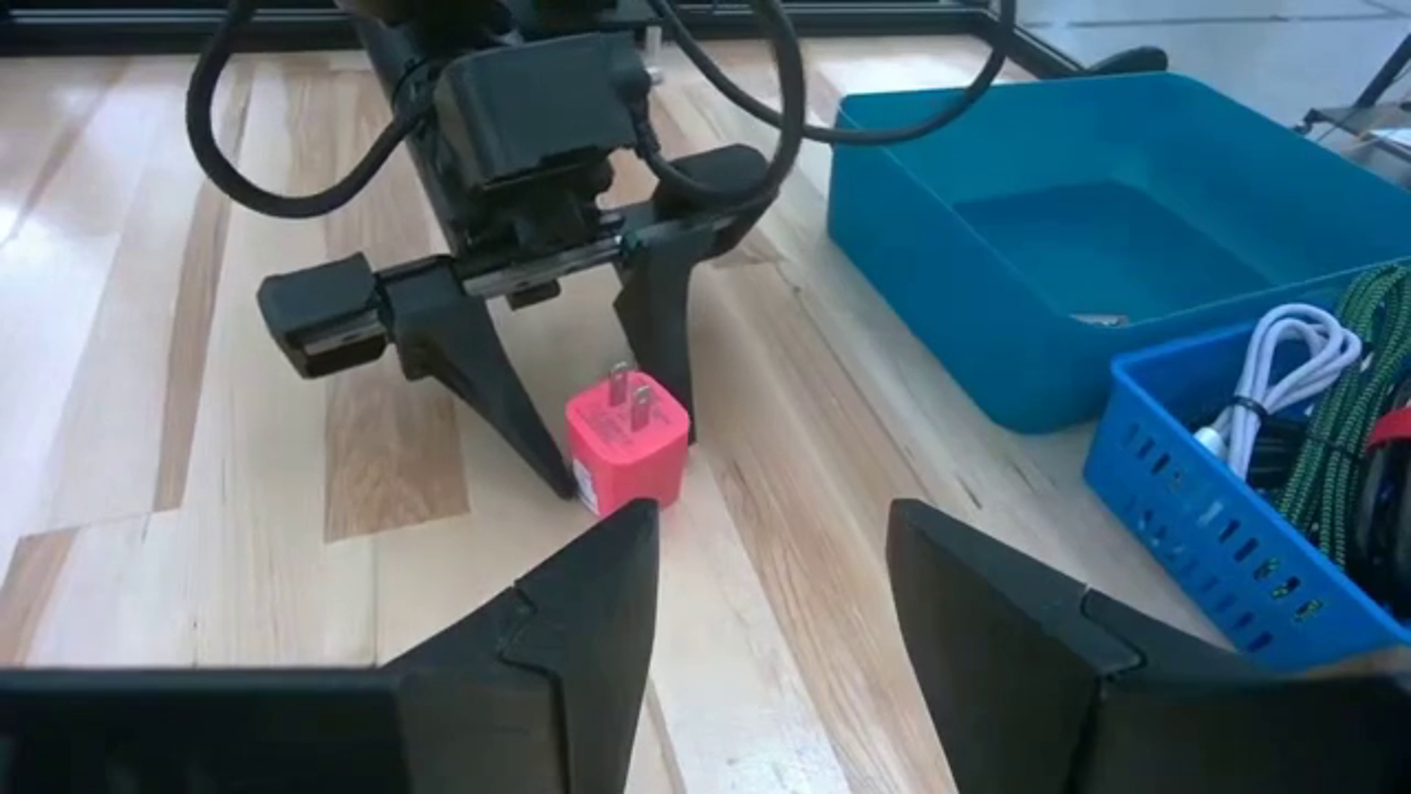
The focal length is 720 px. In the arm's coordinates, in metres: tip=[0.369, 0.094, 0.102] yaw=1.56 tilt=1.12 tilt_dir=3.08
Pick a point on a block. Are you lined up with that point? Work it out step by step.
Block: pixel (629, 444)
Spot straight below the gripper: (696, 772)
Gap right in the picture ≈ -0.027 m
Gap up in the picture ≈ 0.085 m
Picture right, in the arm's axes = (cos(yaw), sin(yaw)) = (cos(1.56), sin(1.56)) = (0.011, 1.000)
Picture up, in the arm's axes = (-sin(yaw), cos(yaw)) = (-1.000, 0.011)
Move = gap right · picture right + gap up · picture up = -0.027 · (0.011, 1.000) + 0.085 · (-1.000, 0.011) = (-0.085, -0.026) m
Target = tip + move = (0.369, 0.094) + (-0.085, -0.026) = (0.284, 0.068) m
Distance to move = √((-0.085)² + (-0.026)²) = 0.089 m
Lined up (within 0.02 m)? 0.089 ≥ 0.02, so no
